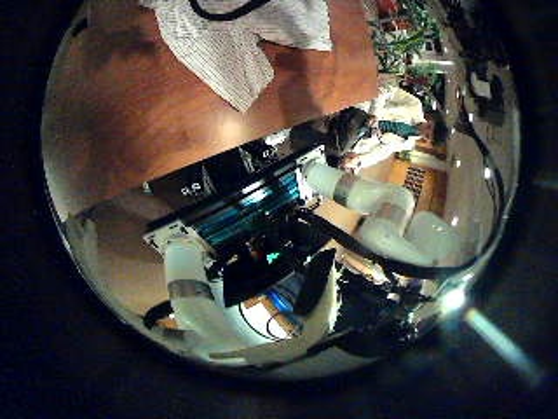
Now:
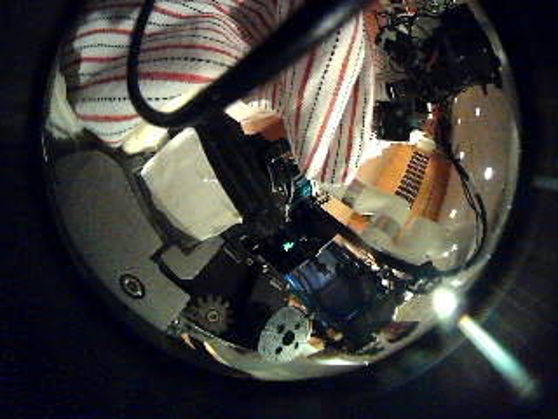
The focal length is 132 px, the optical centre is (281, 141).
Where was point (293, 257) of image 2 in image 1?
[278, 268]
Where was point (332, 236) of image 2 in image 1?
[325, 241]
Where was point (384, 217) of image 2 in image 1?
[385, 208]
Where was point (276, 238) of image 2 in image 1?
[258, 249]
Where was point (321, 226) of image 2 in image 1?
[312, 232]
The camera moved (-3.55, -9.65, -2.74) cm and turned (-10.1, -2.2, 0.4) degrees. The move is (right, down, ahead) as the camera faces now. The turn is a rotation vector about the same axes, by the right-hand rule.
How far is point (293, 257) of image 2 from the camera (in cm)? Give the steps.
Match in image 1: (278, 268)
Lens distortion: too large to triangulate
Estimated depth ≈ 34.3 cm
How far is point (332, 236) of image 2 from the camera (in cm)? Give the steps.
Match in image 1: (325, 241)
Lens distortion: too large to triangulate
Estimated depth ≈ 36.0 cm
